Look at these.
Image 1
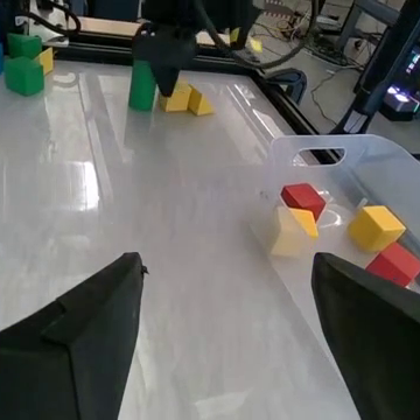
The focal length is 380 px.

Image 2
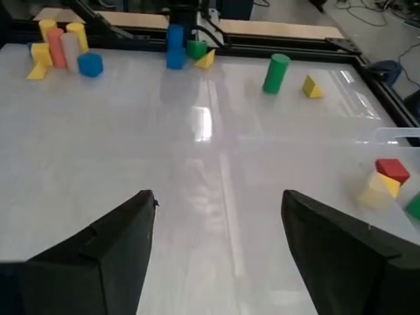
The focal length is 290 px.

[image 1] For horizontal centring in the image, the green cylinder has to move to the right.
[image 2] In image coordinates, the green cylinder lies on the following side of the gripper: right.
